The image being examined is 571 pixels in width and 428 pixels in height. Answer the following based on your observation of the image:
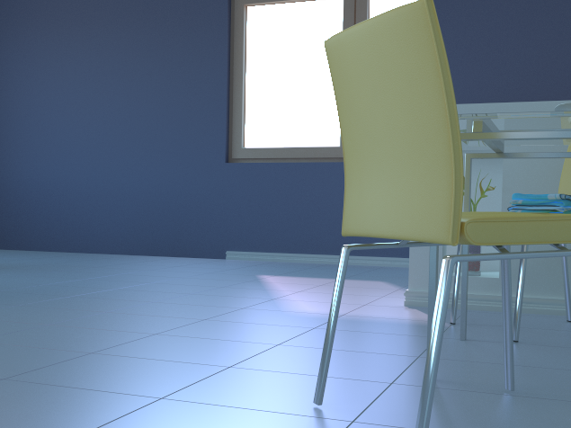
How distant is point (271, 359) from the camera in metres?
2.01

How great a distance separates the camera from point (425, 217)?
1274 millimetres

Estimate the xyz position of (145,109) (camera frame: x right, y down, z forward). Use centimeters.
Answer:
(-108, -80, 610)

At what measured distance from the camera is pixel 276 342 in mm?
2275

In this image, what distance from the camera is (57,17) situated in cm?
636

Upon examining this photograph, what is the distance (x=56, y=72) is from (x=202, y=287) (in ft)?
10.9

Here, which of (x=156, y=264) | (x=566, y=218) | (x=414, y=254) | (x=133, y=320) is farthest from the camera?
(x=156, y=264)

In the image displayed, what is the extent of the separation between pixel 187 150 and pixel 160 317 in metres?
3.40

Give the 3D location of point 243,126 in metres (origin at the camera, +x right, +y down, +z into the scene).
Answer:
(-0.31, -0.64, 5.90)

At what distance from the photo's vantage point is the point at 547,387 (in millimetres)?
1785

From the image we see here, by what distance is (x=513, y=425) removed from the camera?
4.76 feet

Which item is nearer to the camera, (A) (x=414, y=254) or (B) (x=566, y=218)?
(B) (x=566, y=218)

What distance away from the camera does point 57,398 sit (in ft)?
5.02

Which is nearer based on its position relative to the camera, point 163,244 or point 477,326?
point 477,326

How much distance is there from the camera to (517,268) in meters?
3.11

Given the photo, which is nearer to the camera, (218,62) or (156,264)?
(156,264)

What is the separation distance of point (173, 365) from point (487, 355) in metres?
0.85

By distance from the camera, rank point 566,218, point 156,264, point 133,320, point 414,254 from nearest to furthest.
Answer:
point 566,218 → point 133,320 → point 414,254 → point 156,264

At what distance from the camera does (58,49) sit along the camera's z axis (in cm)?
635

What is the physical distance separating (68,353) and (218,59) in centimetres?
418

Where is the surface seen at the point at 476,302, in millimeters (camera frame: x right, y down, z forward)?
(738, 346, 3150)

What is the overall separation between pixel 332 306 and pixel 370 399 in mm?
222

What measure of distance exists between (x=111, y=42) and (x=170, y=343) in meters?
4.47
